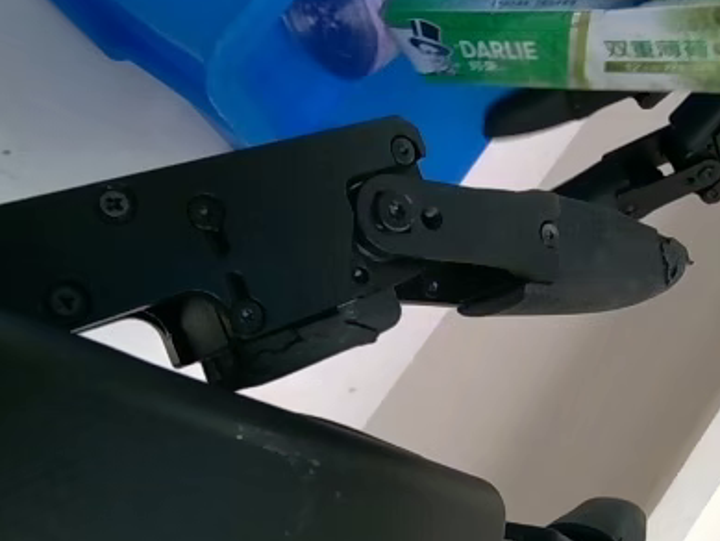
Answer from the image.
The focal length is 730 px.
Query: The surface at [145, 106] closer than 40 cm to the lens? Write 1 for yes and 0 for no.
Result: 1
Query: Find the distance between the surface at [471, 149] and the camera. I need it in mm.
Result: Roughly 327 mm from the viewpoint.
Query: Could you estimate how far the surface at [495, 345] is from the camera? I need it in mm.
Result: I'd estimate 684 mm.
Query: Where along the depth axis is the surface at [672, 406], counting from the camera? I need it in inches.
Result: It's 25.5 in away.
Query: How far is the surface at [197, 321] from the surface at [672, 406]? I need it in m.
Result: They're about 0.657 m apart.
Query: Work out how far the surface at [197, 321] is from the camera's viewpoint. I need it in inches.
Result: It's about 3.3 in away.
